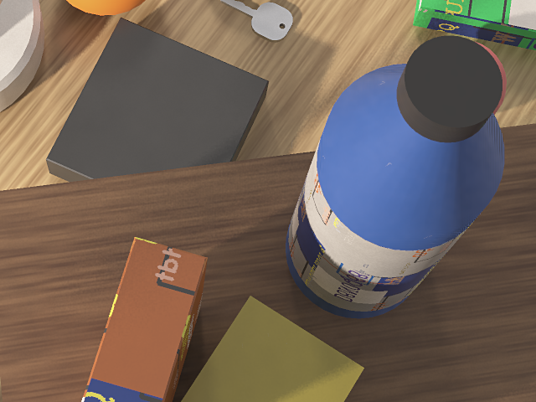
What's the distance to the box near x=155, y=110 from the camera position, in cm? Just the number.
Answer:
74.3
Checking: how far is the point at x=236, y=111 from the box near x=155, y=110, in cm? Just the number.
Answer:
5.0
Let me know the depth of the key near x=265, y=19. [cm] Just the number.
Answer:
79.4
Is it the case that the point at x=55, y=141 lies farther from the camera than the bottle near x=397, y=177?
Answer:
yes
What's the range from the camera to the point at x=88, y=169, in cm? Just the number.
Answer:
72.7
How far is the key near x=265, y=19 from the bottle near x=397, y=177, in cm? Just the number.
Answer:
42.1
